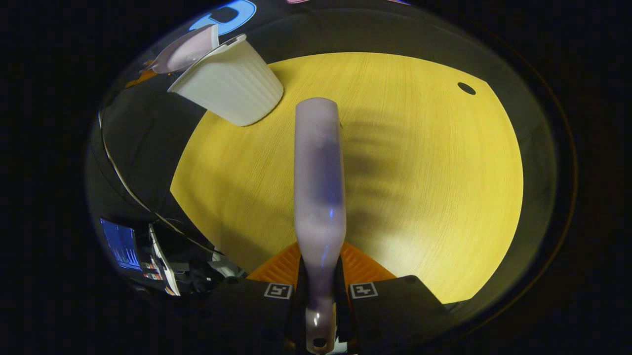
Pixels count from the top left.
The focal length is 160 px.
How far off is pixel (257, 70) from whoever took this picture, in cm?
About 18.8 centimetres.
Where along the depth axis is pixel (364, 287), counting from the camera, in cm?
About 6.3 centimetres.
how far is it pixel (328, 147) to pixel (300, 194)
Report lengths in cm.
About 4.1 centimetres.
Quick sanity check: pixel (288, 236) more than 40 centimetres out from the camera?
No.
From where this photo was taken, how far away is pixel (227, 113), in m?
About 0.231 metres.
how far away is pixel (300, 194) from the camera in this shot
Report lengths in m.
About 0.103 metres.
